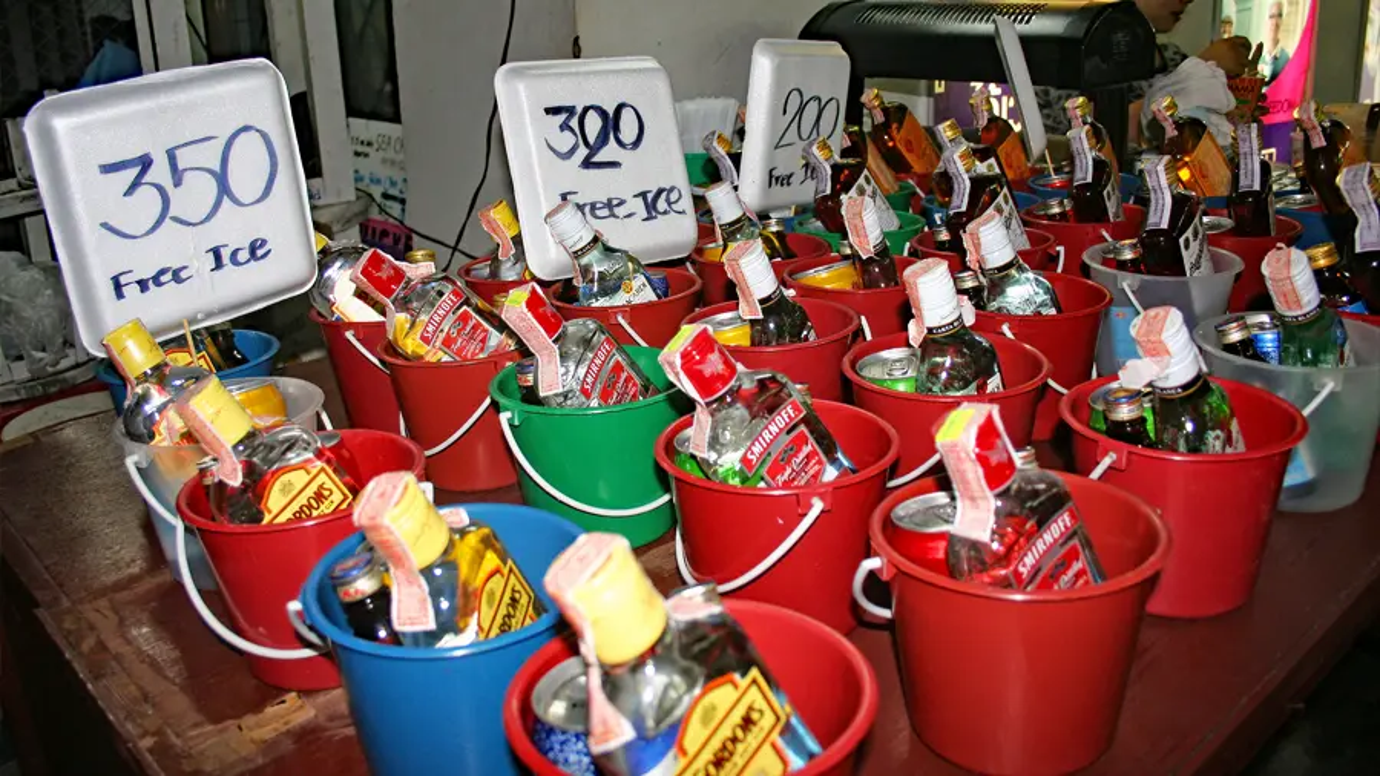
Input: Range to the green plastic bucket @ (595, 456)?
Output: 129.4 centimeters or so.
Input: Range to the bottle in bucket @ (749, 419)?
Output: 118.2 centimeters or so.
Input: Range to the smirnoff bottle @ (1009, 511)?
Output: 103.8 centimeters or so.
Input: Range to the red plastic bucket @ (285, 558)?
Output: 115.4 centimeters or so.
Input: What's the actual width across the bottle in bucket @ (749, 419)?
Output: Maybe 8.7 centimeters.
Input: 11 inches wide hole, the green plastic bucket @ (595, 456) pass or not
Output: Yes.
